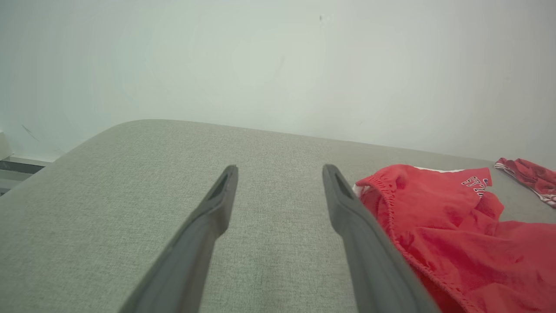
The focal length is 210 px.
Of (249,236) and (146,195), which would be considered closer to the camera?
(249,236)

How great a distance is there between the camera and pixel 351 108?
2.048 ft

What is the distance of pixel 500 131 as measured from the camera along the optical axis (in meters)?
0.662

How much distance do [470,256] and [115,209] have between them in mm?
373

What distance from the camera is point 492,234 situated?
0.721 feet

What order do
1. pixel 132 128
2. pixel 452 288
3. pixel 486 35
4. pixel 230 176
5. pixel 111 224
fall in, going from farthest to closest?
pixel 486 35 > pixel 132 128 > pixel 111 224 > pixel 452 288 > pixel 230 176

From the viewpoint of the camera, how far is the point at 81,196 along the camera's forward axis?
0.239 meters

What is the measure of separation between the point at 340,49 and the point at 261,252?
1.803 feet

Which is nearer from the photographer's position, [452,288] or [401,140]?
[452,288]

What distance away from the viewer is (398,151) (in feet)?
1.566

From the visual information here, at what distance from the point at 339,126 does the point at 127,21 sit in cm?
63.7

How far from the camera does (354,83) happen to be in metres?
0.589

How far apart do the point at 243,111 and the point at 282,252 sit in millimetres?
494

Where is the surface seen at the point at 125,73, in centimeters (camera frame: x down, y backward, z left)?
(-25.4, -56.3, 42.5)

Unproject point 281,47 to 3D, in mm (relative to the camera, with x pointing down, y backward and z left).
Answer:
(-309, -543, -9)

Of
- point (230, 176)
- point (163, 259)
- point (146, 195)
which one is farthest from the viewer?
point (146, 195)

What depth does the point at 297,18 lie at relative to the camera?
1.681ft

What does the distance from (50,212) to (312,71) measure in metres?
0.586

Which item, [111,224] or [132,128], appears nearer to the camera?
[111,224]

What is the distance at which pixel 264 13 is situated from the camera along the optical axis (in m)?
0.506

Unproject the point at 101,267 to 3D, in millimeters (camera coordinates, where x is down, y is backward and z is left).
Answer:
(89, -175, 154)

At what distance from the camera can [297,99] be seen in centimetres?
60.8
